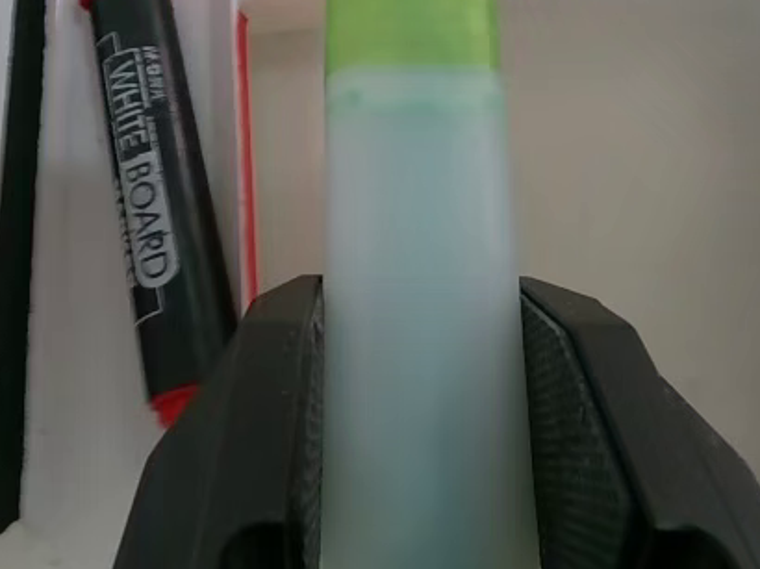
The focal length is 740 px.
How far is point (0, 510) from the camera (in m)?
0.125
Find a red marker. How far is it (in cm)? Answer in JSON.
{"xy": [147, 234], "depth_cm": 12.8}
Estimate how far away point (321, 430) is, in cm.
8.2
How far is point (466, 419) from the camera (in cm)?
8.1
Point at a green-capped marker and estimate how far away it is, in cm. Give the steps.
Pixel: (418, 262)
Opposite edges: (325, 286), (518, 286)
Span in the image = 518 - 325 = 193 px
Physical span ≈ 2.3 cm
Distance = focal length * physical span / span in the image = 740 * 2.3 / 193 = 8.8 cm
